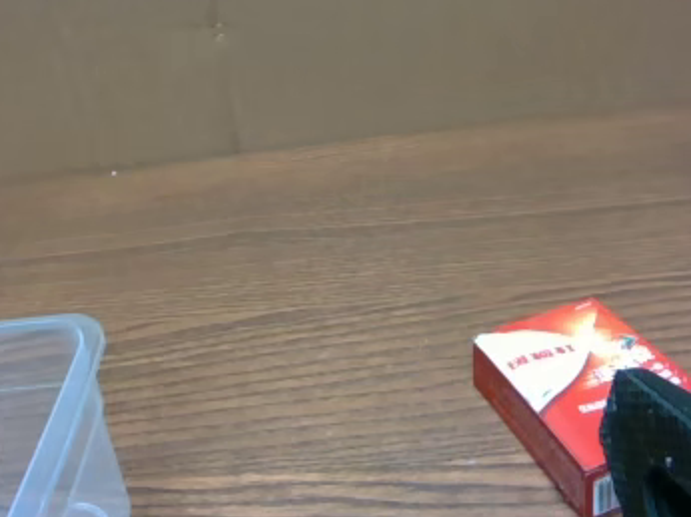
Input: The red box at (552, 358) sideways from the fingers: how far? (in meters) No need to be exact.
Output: Maybe 0.12 meters to the right.
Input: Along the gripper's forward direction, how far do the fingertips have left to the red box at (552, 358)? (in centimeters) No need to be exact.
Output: I'd say 17 centimeters.
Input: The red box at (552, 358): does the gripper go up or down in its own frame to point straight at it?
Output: Shift down.
